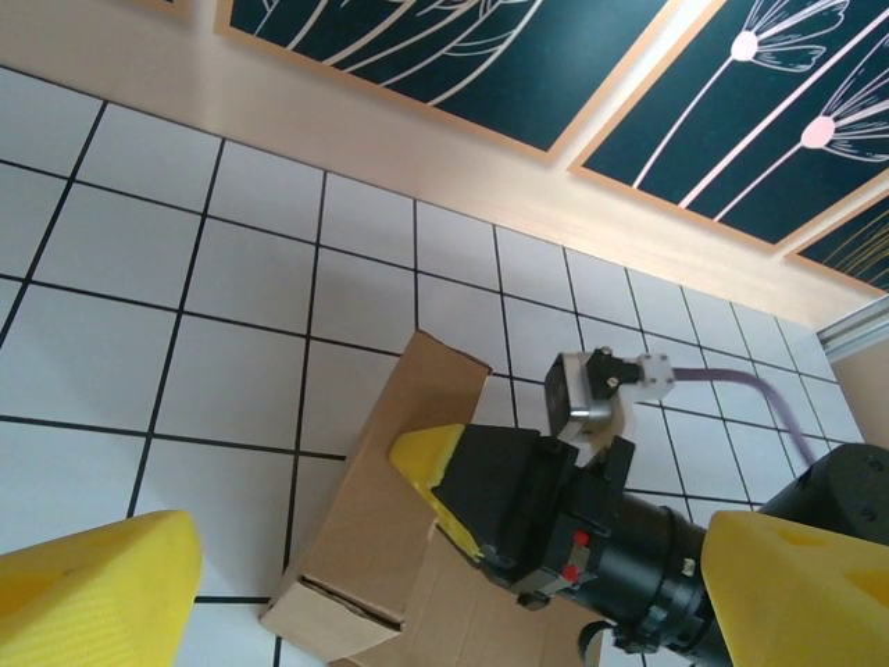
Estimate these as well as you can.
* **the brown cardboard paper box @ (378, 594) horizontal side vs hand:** left
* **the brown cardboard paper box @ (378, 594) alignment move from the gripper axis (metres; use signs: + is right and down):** -0.029, 0.131
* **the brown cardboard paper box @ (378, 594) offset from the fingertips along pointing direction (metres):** 0.092
